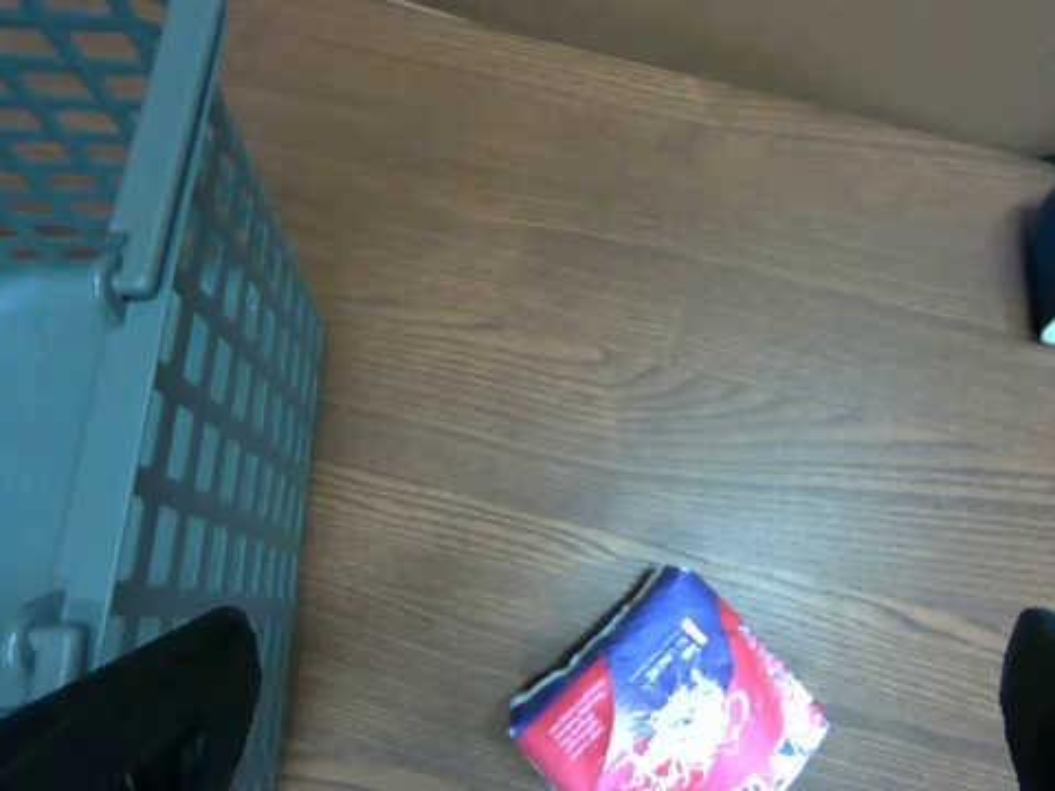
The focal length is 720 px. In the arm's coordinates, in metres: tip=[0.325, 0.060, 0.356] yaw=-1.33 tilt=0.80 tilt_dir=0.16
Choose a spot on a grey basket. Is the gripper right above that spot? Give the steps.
Grey basket: pixel (119, 330)
Going straight down, the gripper lands at: (564, 647)
Gap right in the image ≈ -0.138 m
Gap up in the image ≈ 0.086 m
Image right, in the arm's axes = (cos(yaw), sin(yaw)) = (cos(-1.33), sin(-1.33)) = (0.238, -0.971)
Image up, in the arm's axes = (-sin(yaw), cos(yaw)) = (0.971, 0.238)
Move = gap right × image right + gap up × image up = -0.138 × (0.238, -0.971) + 0.086 × (0.971, 0.238) = (0.051, 0.154) m
New position = tip + move = (0.325, 0.060) + (0.051, 0.154) = (0.376, 0.214) m
Distance to move = √(0.051² + 0.154²) = 0.162 m
Lined up (within 0.02 m)? 0.162 ≥ 0.02, so no
